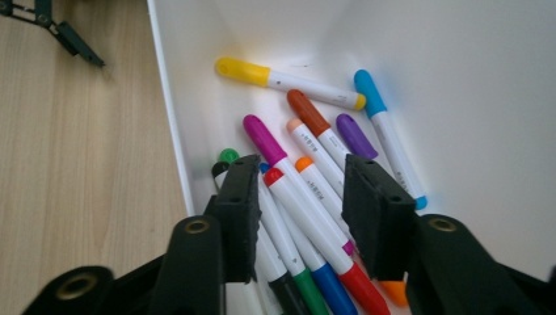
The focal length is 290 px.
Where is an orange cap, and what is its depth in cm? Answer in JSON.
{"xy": [302, 105], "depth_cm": 24.0}
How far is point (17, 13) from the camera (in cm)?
20.9
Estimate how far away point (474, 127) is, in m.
0.191
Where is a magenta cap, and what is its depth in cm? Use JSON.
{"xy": [270, 150], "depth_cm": 22.3}
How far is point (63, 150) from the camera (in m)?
0.227
